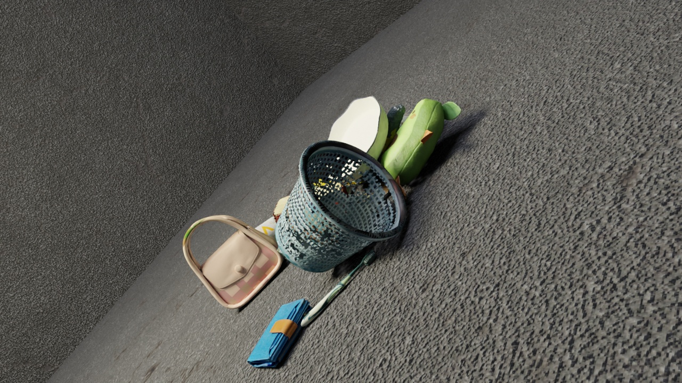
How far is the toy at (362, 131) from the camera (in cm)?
117.5
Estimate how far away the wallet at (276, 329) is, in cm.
91.5
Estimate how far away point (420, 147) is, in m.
0.980
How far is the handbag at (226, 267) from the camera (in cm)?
119.3
